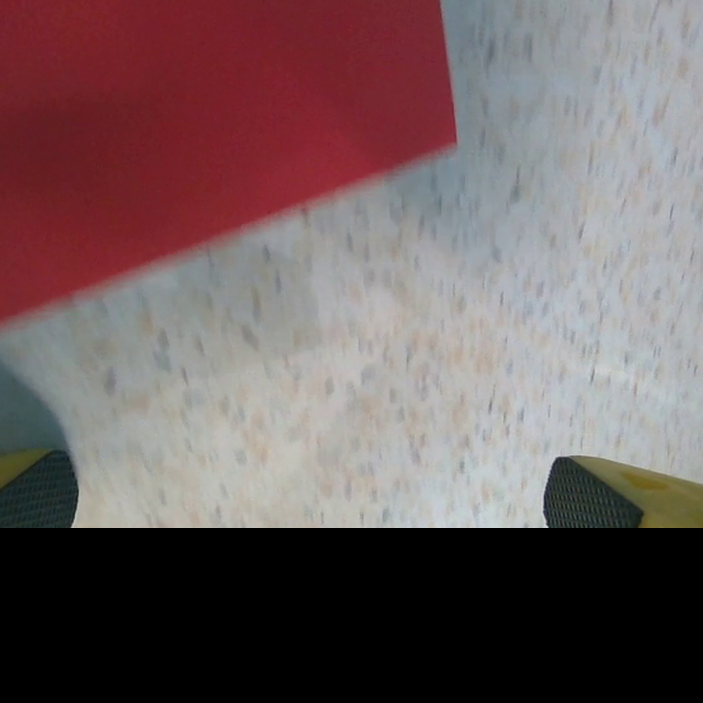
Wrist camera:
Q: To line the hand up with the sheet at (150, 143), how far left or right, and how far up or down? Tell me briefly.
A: You'd go 2.8cm left and 5.7cm up.
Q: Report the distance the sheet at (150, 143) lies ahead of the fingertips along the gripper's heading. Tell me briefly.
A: Around 2.1cm to go.
